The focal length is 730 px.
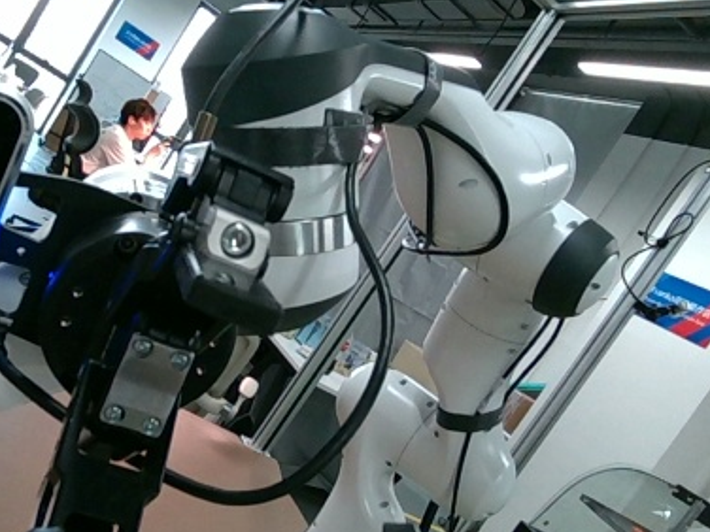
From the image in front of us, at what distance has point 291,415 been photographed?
1652 mm

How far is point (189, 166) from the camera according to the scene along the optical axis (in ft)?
0.992

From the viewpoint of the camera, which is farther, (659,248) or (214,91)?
(659,248)

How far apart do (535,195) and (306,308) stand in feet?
1.154

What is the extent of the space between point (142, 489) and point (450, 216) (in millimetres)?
446

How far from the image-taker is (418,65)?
1.814 ft

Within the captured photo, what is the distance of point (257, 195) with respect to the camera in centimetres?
30.1

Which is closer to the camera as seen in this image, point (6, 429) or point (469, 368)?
point (469, 368)

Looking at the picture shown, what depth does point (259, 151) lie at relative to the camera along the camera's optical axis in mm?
400

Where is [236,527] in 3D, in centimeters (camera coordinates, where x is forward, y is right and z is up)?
(123.4, -20.3, -45.0)

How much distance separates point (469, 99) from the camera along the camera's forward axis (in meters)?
0.627

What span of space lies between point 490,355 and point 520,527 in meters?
1.439

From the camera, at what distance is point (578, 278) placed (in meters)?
0.772

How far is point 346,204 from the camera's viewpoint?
43.4cm

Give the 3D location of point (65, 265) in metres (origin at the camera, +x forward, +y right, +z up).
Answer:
(0.295, -0.121, 0.000)

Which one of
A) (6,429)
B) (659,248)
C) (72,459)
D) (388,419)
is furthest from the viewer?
(659,248)

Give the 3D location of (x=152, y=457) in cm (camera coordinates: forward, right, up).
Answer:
(31.1, -8.9, -8.4)

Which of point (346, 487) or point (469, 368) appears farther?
point (346, 487)

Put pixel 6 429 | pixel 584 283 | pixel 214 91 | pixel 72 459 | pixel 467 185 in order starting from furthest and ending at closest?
pixel 6 429 > pixel 584 283 > pixel 467 185 > pixel 214 91 > pixel 72 459

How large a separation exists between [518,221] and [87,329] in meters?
0.498

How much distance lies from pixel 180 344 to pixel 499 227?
44.9 centimetres

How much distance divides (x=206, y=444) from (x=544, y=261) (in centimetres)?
96.9

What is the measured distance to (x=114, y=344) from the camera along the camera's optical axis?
0.974 ft
